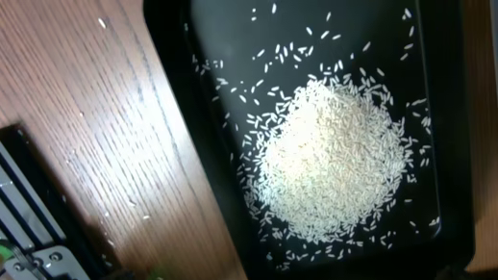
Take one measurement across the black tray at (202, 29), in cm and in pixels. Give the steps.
True size ≈ 19.7 cm
Opposite edges: (199, 155), (468, 141)
Size in the image = √((468 - 199)² + (155 - 141)²) = 269 px
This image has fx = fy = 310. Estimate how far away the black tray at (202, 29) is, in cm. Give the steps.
Depth = focal length · true size / size in the image = 310 · 19.7 / 269 = 22.7 cm
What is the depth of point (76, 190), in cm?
28.3
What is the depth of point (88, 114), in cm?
25.5
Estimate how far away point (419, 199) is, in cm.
27.7
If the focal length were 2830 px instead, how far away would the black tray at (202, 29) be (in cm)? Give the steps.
Depth = focal length · true size / size in the image = 2830 · 19.7 / 269 = 207.3 cm
